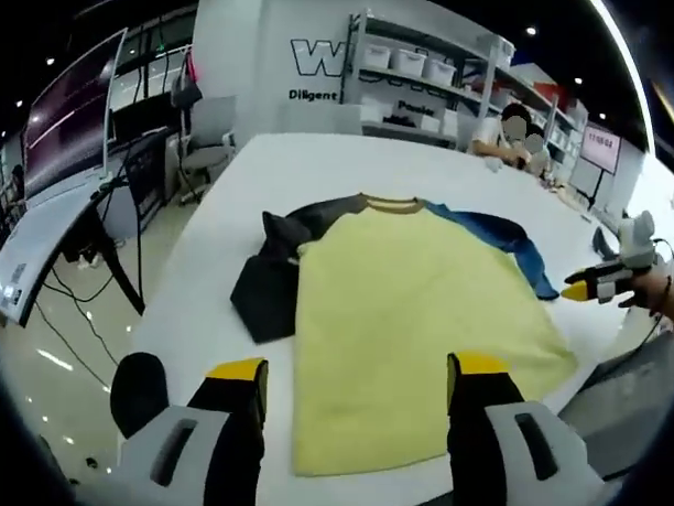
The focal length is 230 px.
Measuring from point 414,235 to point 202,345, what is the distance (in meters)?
0.33

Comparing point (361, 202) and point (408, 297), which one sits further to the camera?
point (361, 202)

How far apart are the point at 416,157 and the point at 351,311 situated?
2.547 feet

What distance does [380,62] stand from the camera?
159.2 centimetres

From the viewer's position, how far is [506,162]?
1.22 metres

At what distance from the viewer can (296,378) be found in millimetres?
177

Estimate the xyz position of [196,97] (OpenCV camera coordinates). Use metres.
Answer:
(-1.382, -1.503, 1.584)

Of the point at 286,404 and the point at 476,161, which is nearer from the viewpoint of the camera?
the point at 286,404

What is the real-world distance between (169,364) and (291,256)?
19.1 centimetres

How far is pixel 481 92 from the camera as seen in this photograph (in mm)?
1915

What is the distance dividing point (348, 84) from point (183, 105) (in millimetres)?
1726

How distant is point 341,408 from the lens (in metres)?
0.16

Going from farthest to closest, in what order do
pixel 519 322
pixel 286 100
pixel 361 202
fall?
pixel 286 100
pixel 361 202
pixel 519 322

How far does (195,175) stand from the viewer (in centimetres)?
181.6

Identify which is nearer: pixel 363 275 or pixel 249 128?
pixel 363 275

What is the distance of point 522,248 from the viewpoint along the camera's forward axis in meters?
0.36

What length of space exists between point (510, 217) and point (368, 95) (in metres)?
2.46

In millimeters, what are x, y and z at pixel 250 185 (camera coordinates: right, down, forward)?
(-191, -147, 475)

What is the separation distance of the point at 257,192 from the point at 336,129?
0.83 meters

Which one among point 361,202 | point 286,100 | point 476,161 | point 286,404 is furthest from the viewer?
point 286,100

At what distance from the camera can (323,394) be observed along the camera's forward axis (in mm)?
167

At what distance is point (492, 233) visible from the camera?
15.61 inches

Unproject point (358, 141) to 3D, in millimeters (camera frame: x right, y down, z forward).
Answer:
(88, -473, 911)
